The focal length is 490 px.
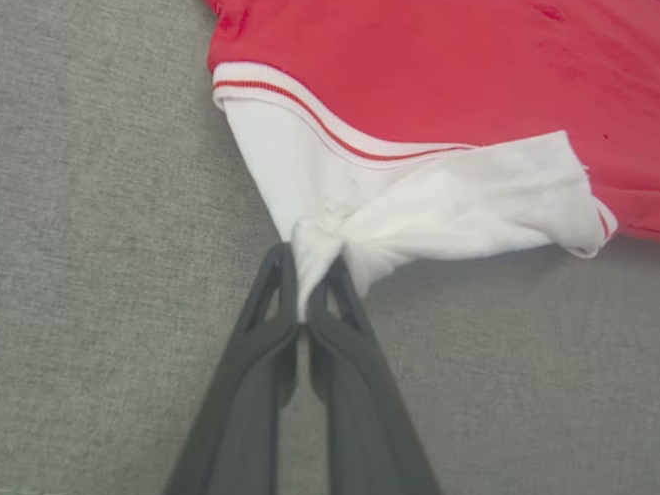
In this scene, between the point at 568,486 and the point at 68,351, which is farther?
the point at 568,486

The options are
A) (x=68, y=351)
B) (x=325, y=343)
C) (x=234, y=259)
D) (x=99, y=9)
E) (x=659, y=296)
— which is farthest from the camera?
(x=659, y=296)

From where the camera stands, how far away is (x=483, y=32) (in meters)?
0.27

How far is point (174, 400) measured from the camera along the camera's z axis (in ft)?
0.49

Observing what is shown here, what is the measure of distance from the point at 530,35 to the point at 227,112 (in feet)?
0.68

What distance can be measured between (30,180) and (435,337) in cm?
15.0

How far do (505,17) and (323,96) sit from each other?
6.08 inches

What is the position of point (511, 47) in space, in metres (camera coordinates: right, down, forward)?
(0.103, -0.113, 0.269)

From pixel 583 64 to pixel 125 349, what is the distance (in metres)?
0.29

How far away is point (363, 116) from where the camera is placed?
0.20 meters

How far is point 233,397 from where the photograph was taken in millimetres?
67

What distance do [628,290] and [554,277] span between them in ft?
0.14

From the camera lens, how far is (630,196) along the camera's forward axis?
23.5 centimetres

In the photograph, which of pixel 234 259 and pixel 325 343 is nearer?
pixel 325 343

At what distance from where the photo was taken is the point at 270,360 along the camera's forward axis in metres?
0.07

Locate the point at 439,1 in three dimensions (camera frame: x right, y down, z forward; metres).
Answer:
(0.062, -0.138, 0.265)

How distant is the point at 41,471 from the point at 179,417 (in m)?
0.04

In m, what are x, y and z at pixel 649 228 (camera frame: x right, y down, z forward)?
(0.158, -0.009, 0.239)

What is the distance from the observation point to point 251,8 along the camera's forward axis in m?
0.21

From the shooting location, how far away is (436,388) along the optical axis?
177 mm

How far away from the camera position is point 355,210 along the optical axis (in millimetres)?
164

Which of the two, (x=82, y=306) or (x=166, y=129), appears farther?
(x=166, y=129)

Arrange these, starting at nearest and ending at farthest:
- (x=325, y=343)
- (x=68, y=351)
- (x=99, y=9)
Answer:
(x=325, y=343)
(x=68, y=351)
(x=99, y=9)
